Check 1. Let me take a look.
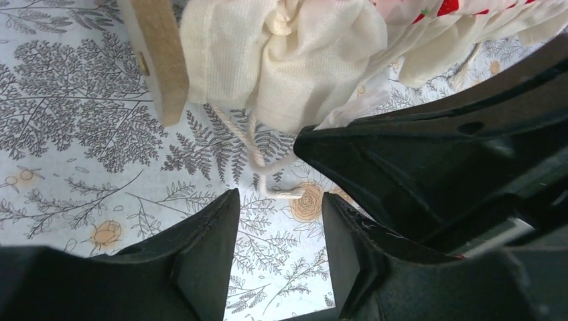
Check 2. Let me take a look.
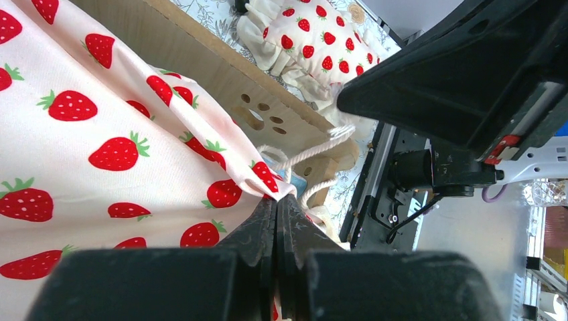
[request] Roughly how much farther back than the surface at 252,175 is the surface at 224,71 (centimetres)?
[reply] 8.7 cm
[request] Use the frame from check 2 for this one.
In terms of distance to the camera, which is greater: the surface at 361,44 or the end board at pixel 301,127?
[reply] The surface at 361,44
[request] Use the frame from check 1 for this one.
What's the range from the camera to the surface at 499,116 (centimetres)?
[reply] 10.4 cm
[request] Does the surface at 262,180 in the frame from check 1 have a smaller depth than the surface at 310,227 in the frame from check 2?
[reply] No
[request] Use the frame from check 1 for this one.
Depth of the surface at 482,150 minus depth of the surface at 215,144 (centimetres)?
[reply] -14.0 cm
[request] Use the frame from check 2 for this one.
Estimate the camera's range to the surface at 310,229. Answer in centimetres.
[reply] 9.2 cm
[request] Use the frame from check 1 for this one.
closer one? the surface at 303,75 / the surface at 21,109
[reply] The surface at 303,75
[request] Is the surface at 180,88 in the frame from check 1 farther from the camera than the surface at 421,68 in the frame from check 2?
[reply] No
